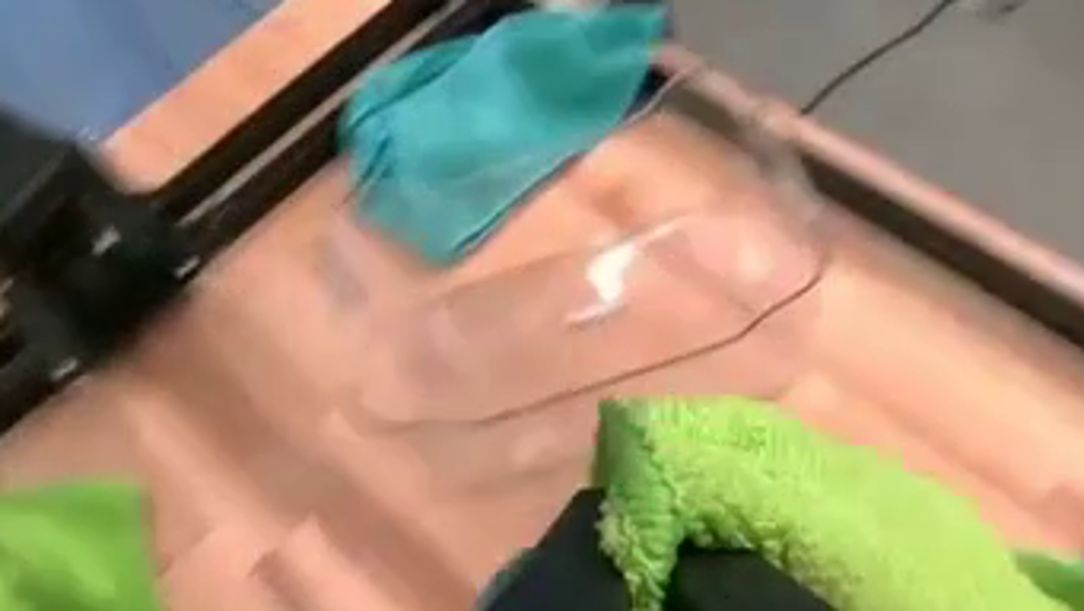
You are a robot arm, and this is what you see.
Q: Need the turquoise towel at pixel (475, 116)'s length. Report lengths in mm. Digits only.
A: 225
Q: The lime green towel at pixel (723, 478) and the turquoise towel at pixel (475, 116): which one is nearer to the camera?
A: lime green towel
